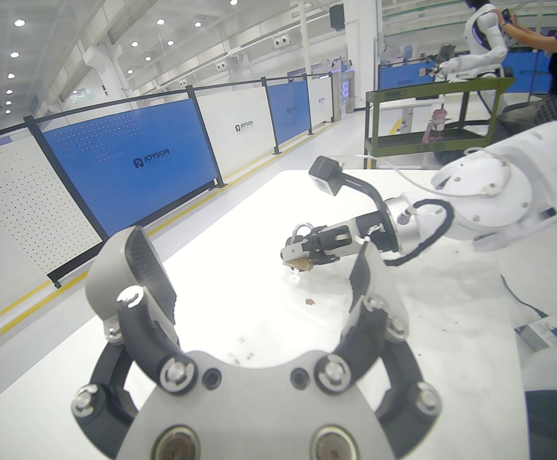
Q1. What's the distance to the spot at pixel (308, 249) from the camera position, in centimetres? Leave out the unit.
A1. 28.6

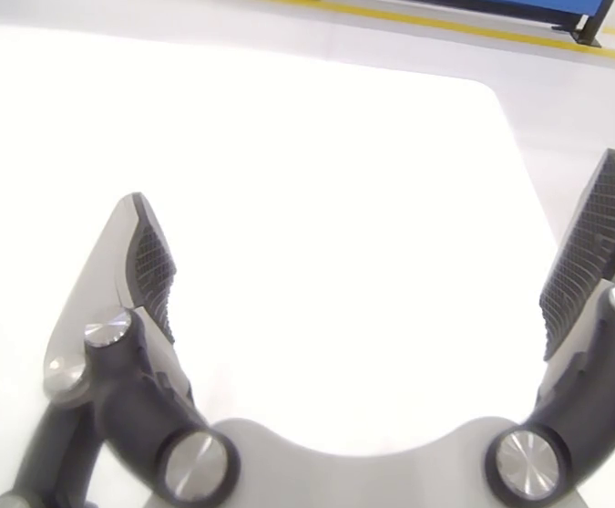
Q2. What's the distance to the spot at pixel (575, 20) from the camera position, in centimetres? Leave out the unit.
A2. 186.1

